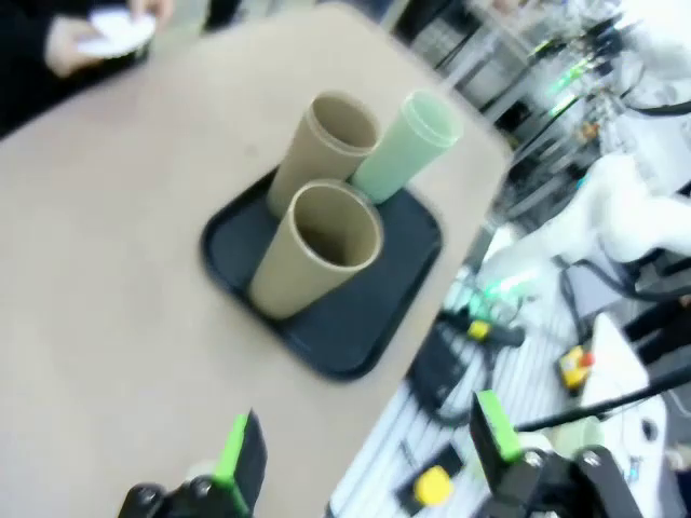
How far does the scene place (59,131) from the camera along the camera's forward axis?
0.37 metres

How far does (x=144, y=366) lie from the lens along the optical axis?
0.35m

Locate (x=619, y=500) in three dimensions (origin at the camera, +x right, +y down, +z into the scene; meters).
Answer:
(0.063, 0.052, 0.060)

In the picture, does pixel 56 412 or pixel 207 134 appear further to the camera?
pixel 207 134

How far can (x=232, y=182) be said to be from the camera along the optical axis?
467mm

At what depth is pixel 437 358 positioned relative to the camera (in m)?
0.62

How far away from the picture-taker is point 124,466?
302 millimetres

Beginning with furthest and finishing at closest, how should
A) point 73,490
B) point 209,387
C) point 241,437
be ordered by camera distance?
point 209,387, point 73,490, point 241,437

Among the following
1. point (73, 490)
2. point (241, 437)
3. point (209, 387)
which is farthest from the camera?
point (209, 387)

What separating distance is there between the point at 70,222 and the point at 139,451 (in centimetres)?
25.0

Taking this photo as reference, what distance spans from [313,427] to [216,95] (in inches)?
17.71

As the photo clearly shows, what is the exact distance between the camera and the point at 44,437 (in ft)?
0.87

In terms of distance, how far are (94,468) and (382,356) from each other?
0.34m

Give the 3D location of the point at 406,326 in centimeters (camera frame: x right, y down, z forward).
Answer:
(8.5, 7.4, 48.2)

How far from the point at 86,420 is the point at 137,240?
19.9 centimetres

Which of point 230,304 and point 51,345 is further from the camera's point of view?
point 230,304

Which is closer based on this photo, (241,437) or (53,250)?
(241,437)

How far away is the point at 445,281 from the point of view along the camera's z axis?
52.0cm

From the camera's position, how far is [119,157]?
0.41 metres

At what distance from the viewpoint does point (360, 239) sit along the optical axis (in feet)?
1.01

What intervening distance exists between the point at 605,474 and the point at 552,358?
2.868ft

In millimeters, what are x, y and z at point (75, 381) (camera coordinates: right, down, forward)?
(-252, 109, 305)

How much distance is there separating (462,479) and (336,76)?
74.6cm
